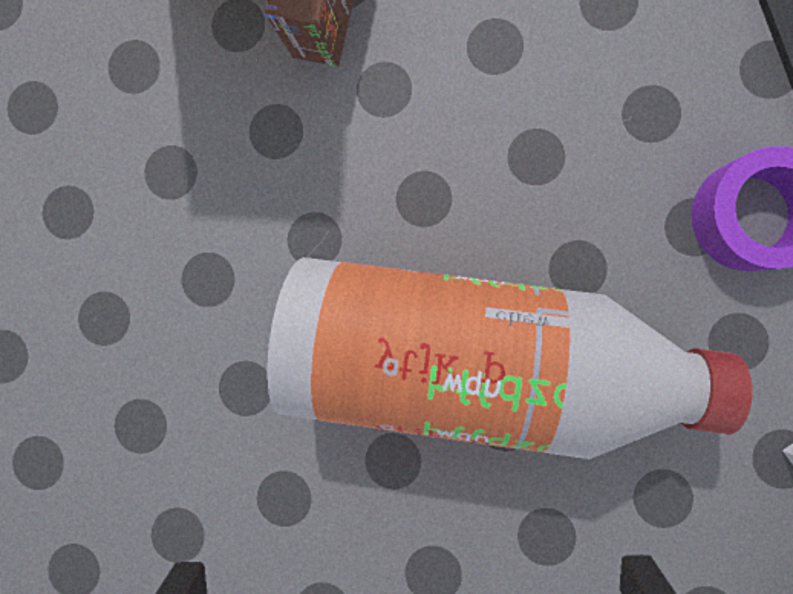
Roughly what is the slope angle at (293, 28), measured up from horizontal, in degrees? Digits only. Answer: 90
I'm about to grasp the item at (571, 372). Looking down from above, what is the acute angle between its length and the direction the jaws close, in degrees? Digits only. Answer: 8
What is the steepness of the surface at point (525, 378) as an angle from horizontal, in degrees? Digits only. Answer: 2
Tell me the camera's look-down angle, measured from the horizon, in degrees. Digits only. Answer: 84
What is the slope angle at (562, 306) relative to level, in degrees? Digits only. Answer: 51
